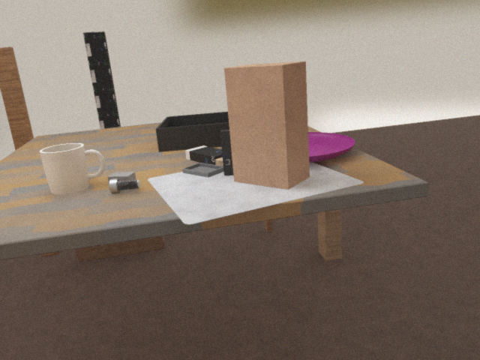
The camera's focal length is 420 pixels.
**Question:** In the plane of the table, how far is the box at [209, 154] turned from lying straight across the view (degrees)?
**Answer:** 49 deg

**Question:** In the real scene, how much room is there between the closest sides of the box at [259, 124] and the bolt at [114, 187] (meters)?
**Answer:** 0.20 m

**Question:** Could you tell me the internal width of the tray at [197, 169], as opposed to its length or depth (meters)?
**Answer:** 0.05 m

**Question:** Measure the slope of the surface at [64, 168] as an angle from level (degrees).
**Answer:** 88 deg

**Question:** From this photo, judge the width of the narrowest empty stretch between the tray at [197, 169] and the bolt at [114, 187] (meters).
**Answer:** 0.13 m

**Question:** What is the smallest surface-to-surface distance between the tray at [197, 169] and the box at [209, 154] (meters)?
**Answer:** 0.02 m

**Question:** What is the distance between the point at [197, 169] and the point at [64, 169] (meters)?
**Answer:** 0.29 m

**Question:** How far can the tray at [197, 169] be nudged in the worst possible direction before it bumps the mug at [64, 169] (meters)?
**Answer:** 0.17 m

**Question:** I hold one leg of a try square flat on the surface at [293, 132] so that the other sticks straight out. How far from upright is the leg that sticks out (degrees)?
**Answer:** 90 deg

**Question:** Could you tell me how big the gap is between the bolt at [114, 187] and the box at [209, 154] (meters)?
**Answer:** 0.20 m

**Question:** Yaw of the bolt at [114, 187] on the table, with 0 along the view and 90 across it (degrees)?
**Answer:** 89 deg

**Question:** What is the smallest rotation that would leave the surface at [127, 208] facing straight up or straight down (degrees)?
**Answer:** 0 deg

